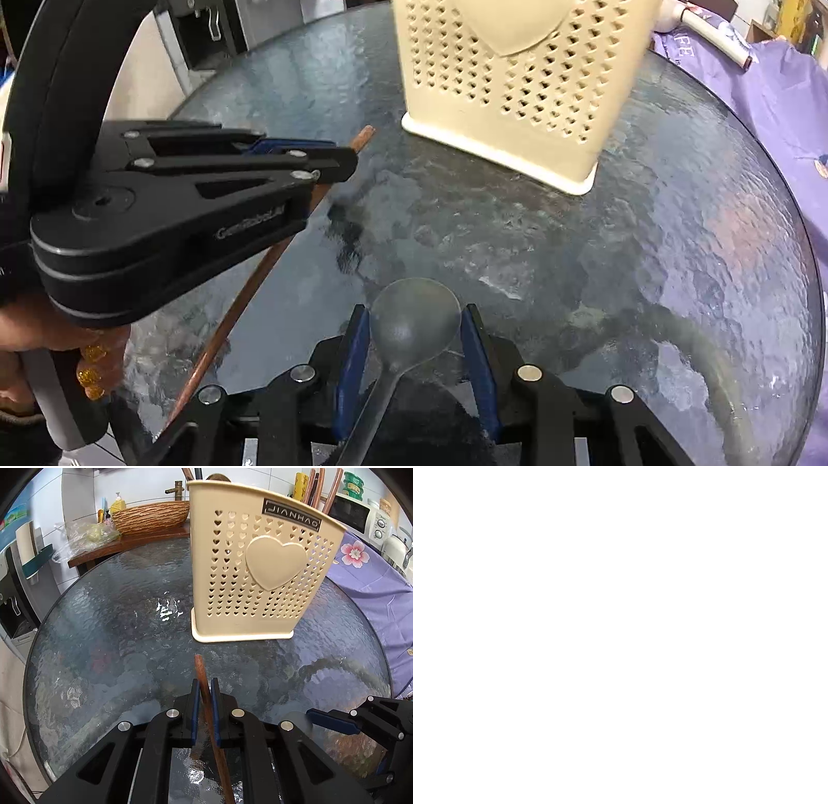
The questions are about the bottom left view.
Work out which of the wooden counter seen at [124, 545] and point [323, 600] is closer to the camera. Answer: Point [323, 600].
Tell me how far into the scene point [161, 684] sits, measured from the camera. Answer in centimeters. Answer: 14.6 centimeters.
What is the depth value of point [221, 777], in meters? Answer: 0.090 meters.
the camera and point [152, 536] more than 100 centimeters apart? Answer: No.
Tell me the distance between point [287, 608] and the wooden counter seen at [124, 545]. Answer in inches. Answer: 25.3 inches.
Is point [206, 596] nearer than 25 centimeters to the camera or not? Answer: Yes.
